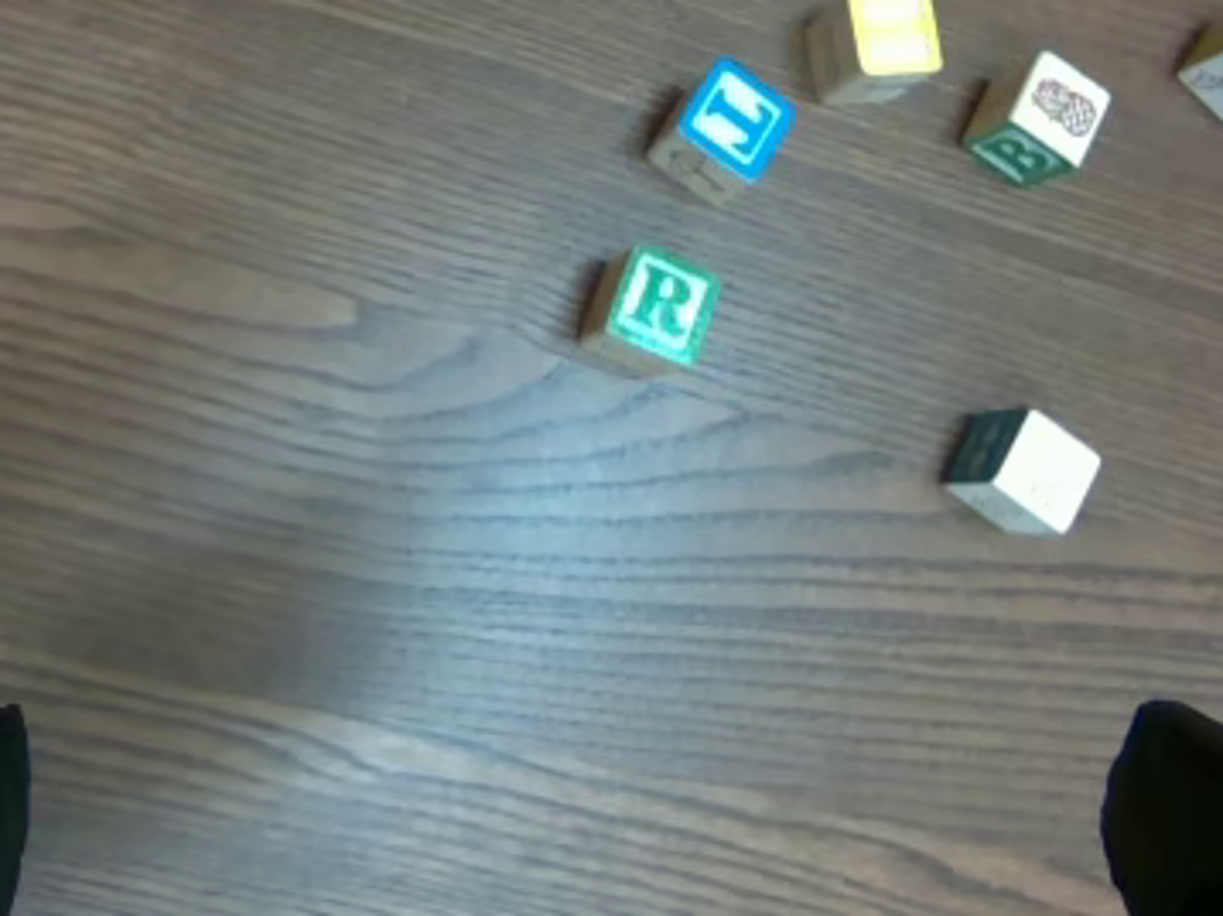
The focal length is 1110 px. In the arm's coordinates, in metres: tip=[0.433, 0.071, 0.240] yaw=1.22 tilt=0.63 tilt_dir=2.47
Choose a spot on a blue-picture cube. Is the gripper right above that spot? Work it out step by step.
Blue-picture cube: at (725, 117)
Going straight down, the gripper lands at: (328, 595)
Error right in the picture ≈ 0.116 m
Error up in the picture ≈ 0.147 m
Picture right, in the arm's axes = (cos(yaw), sin(yaw)) = (cos(1.22), sin(1.22)) = (0.344, 0.939)
Picture up, in the arm's axes = (-sin(yaw), cos(yaw)) = (-0.939, 0.344)
Move = error right × picture right + error up × picture up = 0.116 × (0.344, 0.939) + 0.147 × (-0.939, 0.344) = (-0.098, 0.159) m
Goal = tip + move = (0.433, 0.071) + (-0.098, 0.159) = (0.335, 0.230) m
Distance to move = √((-0.098)² + 0.159²) = 0.187 m
Lined up (within 0.02 m)? 0.187 ≥ 0.02, so no
